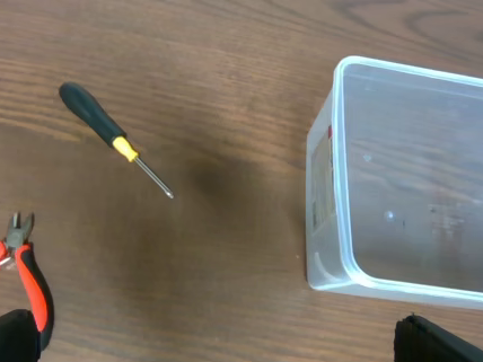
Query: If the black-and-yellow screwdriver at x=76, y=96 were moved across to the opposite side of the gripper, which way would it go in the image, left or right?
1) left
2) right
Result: 2)
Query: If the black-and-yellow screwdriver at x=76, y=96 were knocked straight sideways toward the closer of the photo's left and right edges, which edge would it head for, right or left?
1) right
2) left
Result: 2)
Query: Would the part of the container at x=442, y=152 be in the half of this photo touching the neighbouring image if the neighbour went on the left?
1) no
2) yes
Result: 1)
